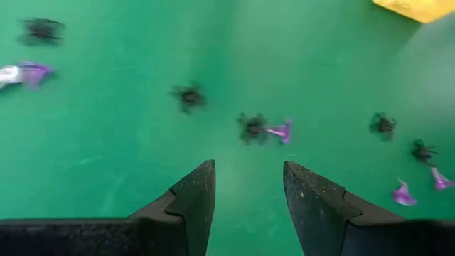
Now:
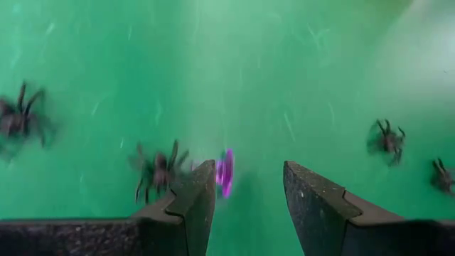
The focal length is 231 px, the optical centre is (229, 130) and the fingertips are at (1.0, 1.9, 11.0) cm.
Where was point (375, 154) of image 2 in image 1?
[374, 133]
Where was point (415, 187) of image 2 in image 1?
[401, 157]
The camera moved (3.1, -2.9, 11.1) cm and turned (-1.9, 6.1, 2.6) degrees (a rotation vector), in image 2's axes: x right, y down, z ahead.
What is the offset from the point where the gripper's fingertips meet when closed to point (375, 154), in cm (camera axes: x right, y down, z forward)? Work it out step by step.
Same point in image 1: (374, 133)
Lens distortion: small
Corrected for the turn = (374, 133) rotated by (1.9, -6.1, -2.6) degrees = (342, 120)
Shift in y = 120 - 154 = -34 px
Pixels from centre = 120 - 130 = -10 px
Depth = (focal length * move down - pixels from centre * move ahead) / shift = (231 * (-2.9) - (-10) * 11.1) / (-34) = (-669.9 - (-111)) / (-34) = -558.9 / (-34) = 16.4 cm
Right of the camera ≈ 10.5 cm
Down from the camera ≈ 1.8 cm
Offset = (right, down, depth) - fingertips = (10.5, 1.8, 16.4) - (1.0, 1.9, 11.0) = (9.5, -0.1, 5.4) cm
Between the fingers? no
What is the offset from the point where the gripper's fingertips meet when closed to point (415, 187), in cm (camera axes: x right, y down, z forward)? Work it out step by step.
Same point in image 1: (401, 157)
Lens distortion: small
Corrected for the turn = (401, 157) rotated by (1.9, -6.1, -2.6) degrees = (366, 141)
Shift in x = 366 - 415 = -49 px
Pixels from centre = 366 - 229 = 137 px
Depth = (focal length * move right - pixels from centre * move ahead) / shift = (231 * 3.1 - 137 * 11.1) / (-49) = (716.1 - 1520.7) / (-49) = -804.6 / (-49) = 16.4 cm
Right of the camera ≈ 13.4 cm
Down from the camera ≈ 4.1 cm
Offset = (right, down, depth) - fingertips = (13.4, 4.1, 16.4) - (1.0, 1.9, 11.0) = (12.4, 2.2, 5.4) cm
Between the fingers? no
